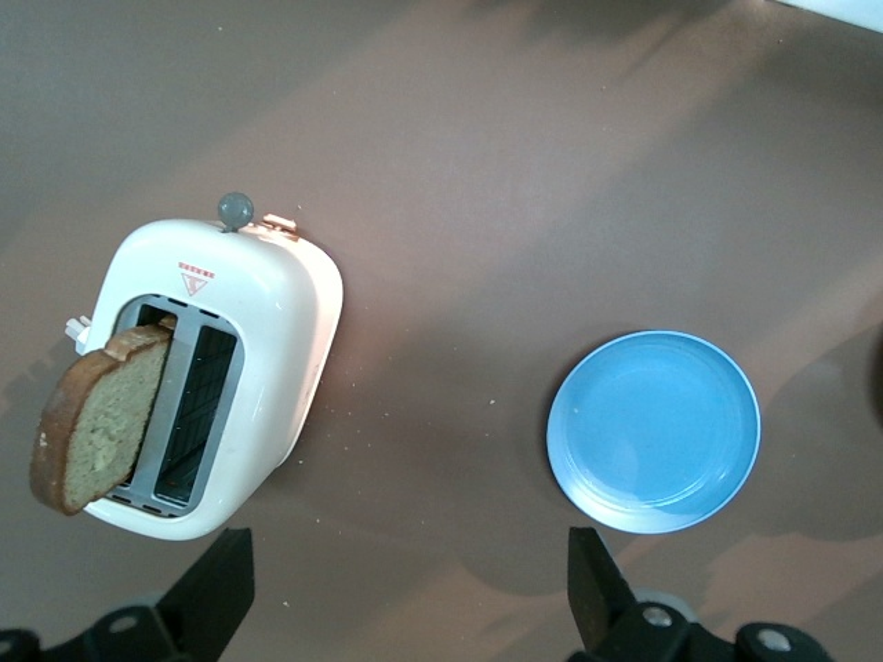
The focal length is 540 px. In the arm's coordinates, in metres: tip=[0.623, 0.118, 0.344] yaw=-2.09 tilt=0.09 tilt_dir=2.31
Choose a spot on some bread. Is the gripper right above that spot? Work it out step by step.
Bread: pixel (97, 414)
Spot straight below the gripper: (445, 337)
Offset right in the picture ≈ -0.193 m
Offset up in the picture ≈ -0.002 m
Picture right, in the arm's axes = (cos(yaw), sin(yaw)) = (cos(-2.09), sin(-2.09)) = (-0.496, -0.868)
Picture up, in the arm's axes = (-sin(yaw), cos(yaw)) = (0.868, -0.496)
Move = offset right × picture right + offset up × picture up = -0.193 × (-0.496, -0.868) + (-0.002) × (0.868, -0.496) = (0.094, 0.169) m
Target = tip + move = (0.623, 0.118) + (0.094, 0.169) = (0.717, 0.287) m
Distance to move = √(0.094² + 0.169²) = 0.193 m
Lined up (within 0.02 m)? 0.193 ≥ 0.02, so no
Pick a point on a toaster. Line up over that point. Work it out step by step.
Toaster: pixel (253, 293)
Spot straight below the gripper: (445, 337)
Offset right in the picture ≈ -0.118 m
Offset up in the picture ≈ 0.062 m
Picture right, in the arm's axes = (cos(yaw), sin(yaw)) = (cos(-2.09), sin(-2.09)) = (-0.496, -0.868)
Picture up, in the arm's axes = (-sin(yaw), cos(yaw)) = (0.868, -0.496)
Move = offset right × picture right + offset up × picture up = -0.118 × (-0.496, -0.868) + 0.062 × (0.868, -0.496) = (0.112, 0.072) m
Target = tip + move = (0.623, 0.118) + (0.112, 0.072) = (0.735, 0.190) m
Distance to move = √(0.112² + 0.072²) = 0.133 m
Lined up to begin with (within 0.02 m)? 0.133 ≥ 0.02, so no
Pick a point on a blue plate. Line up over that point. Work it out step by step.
Blue plate: pixel (654, 419)
Spot straight below the gripper: (445, 337)
Offset right in the picture ≈ 0.202 m
Offset up in the picture ≈ -0.085 m
Picture right, in the arm's axes = (cos(yaw), sin(yaw)) = (cos(-2.09), sin(-2.09)) = (-0.496, -0.868)
Picture up, in the arm's axes = (-sin(yaw), cos(yaw)) = (0.868, -0.496)
Move = offset right × picture right + offset up × picture up = 0.202 × (-0.496, -0.868) + (-0.085) × (0.868, -0.496) = (-0.174, -0.133) m
Target = tip + move = (0.623, 0.118) + (-0.174, -0.133) = (0.449, -0.015) m
Distance to move = √((-0.174)² + (-0.133)²) = 0.219 m
Lined up to begin with (within 0.02 m)? 0.219 ≥ 0.02, so no
